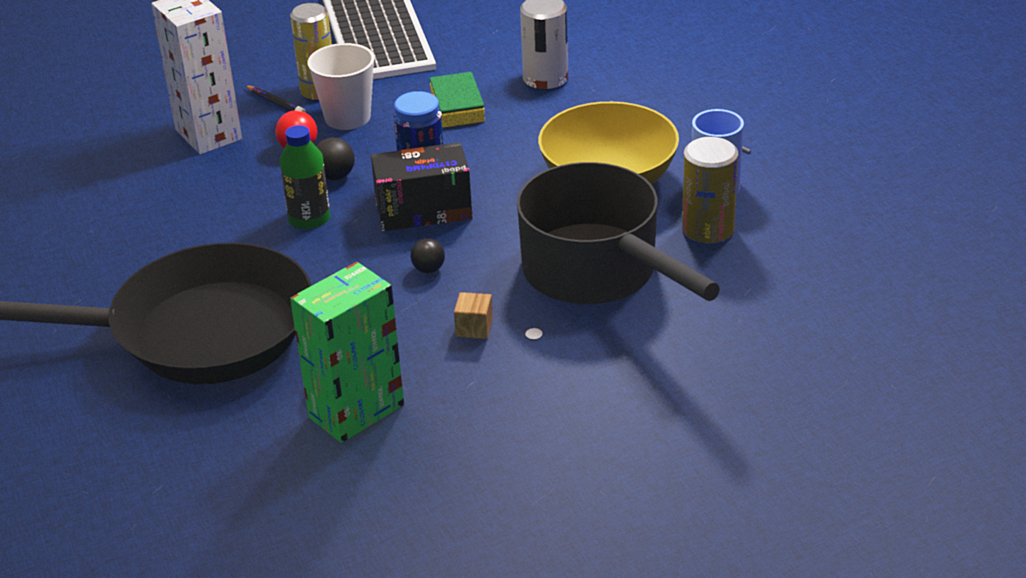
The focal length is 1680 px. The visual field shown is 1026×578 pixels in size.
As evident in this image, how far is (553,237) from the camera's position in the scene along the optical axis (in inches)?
77.62

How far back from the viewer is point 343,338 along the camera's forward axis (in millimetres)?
1769

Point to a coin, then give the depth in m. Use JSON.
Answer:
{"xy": [533, 334], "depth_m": 1.977}

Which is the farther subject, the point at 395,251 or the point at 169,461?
the point at 395,251

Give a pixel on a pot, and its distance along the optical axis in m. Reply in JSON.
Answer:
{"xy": [595, 216], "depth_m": 2.139}

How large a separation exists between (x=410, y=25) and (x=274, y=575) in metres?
1.110

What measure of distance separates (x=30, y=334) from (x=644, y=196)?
0.765 m

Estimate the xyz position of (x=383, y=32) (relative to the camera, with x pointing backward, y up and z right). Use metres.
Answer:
(-2.542, 0.389, -0.196)

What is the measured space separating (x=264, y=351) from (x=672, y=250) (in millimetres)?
533

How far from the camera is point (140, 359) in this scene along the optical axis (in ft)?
6.261

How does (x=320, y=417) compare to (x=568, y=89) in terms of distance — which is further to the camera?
(x=568, y=89)

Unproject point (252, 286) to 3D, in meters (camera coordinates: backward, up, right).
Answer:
(-2.070, 0.003, -0.322)

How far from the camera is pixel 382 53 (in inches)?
98.04

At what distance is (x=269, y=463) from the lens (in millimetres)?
1822

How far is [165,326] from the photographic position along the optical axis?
201.3cm

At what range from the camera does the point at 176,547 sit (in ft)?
5.668

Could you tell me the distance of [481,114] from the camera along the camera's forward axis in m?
2.349

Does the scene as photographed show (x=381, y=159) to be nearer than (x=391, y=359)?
No

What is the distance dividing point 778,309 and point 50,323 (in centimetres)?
87.9
